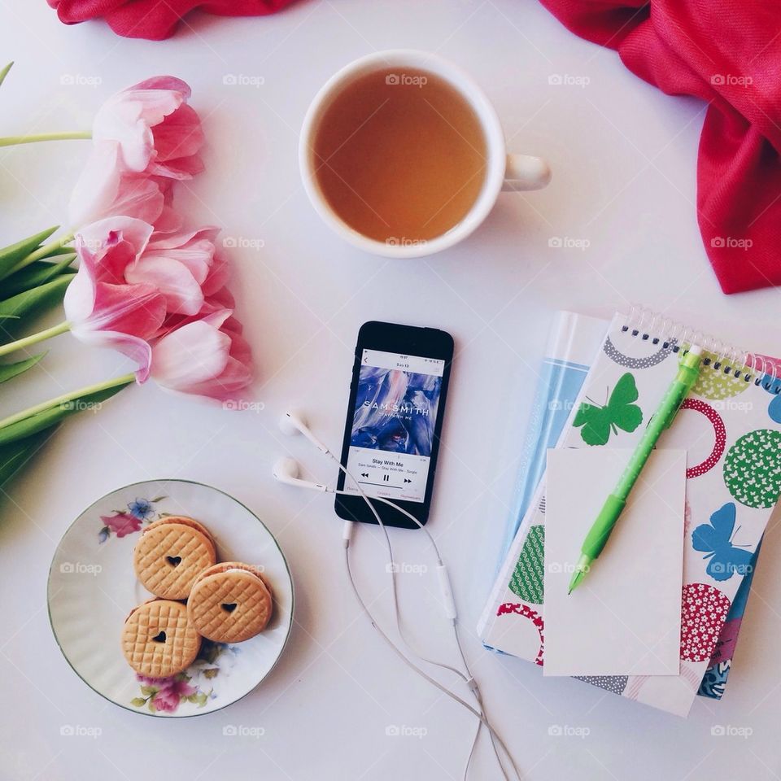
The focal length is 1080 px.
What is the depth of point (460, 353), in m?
0.64
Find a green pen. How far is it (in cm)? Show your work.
Pixel: (638, 464)
Edge pixels: (569, 591), (699, 346)
Size in pixels = sqrt((699 - 569)**2 + (591 - 346)**2) = 277 px
Actual size ~ 15.5 cm
Distance from the camera = focal length * actual size / size in pixels = 1080 * 15.5 / 277 = 60.4 cm
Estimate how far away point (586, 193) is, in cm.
63.2
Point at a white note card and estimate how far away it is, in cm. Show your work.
Pixel: (623, 569)
Edge pixels: (612, 674), (617, 449)
Size in pixels = sqrt((617 - 612)**2 + (674 - 449)**2) = 225 px
Actual size ~ 12.7 cm
Distance from the camera = focal length * actual size / size in pixels = 1080 * 12.7 / 225 = 61.0 cm
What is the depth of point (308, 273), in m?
0.64
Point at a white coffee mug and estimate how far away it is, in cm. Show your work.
Pixel: (491, 127)
Edge pixels: (303, 124), (547, 181)
Size in pixels = sqrt((547 - 303)**2 + (181 - 124)**2) = 251 px
Actual size ~ 13.2 cm
Distance from the camera = focal length * actual size / size in pixels = 1080 * 13.2 / 251 = 56.8 cm
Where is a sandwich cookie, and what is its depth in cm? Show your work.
Pixel: (172, 556)
Edge pixels: (146, 588), (198, 523)
Size in pixels = sqrt((198 - 146)**2 + (588 - 523)**2) = 83 px
Actual size ~ 4.8 cm
Distance from the camera = focal length * actual size / size in pixels = 1080 * 4.8 / 83 = 62.5 cm
